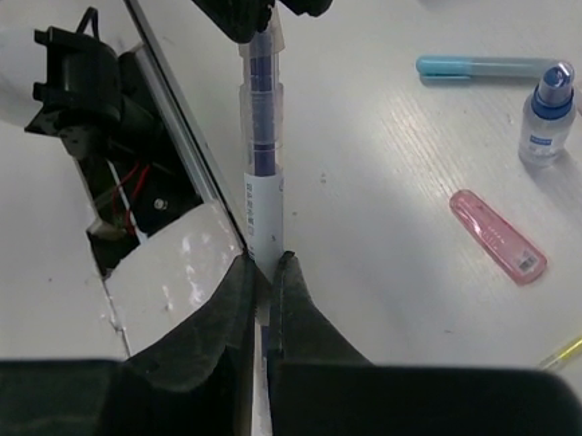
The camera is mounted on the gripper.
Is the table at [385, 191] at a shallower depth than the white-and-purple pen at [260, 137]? Nope.
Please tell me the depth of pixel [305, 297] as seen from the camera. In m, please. It's about 0.110 meters away.
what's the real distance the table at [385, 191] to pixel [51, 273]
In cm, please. I'd say 35.7 centimeters.
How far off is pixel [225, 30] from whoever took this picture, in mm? Maybe 103 millimeters.
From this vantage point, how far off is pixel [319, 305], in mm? I'd say 446 millimeters.
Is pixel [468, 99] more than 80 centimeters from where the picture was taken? Nope.
